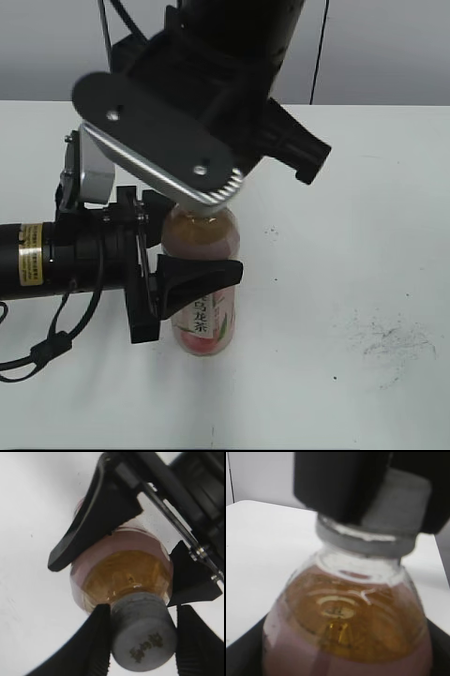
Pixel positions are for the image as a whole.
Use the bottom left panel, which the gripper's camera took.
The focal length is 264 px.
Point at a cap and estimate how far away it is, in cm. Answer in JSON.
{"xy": [142, 637], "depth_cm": 10.6}
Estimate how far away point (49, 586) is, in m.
0.320
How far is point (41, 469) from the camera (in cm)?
26.7
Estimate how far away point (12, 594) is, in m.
0.312
